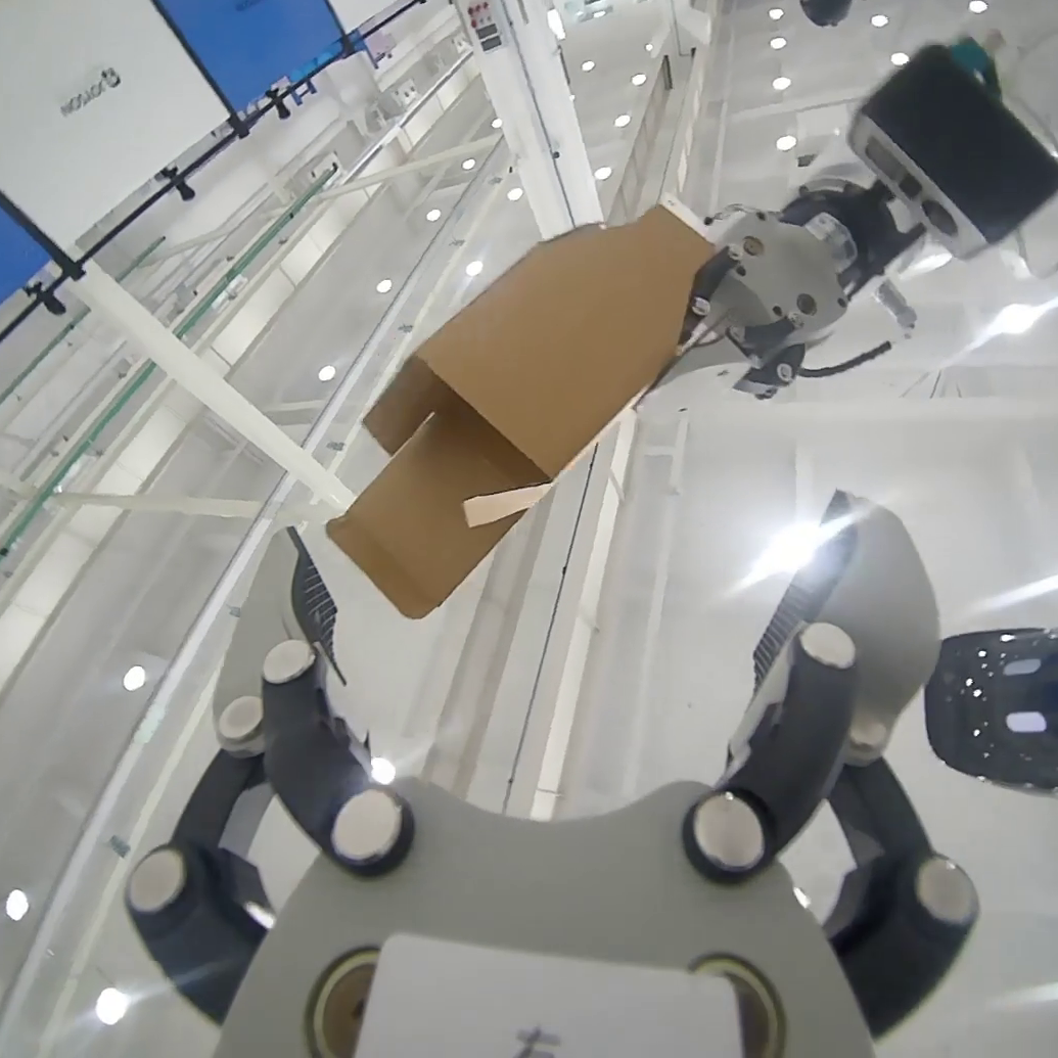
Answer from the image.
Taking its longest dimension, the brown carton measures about 23.1 cm.
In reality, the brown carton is 7.8 cm wide.
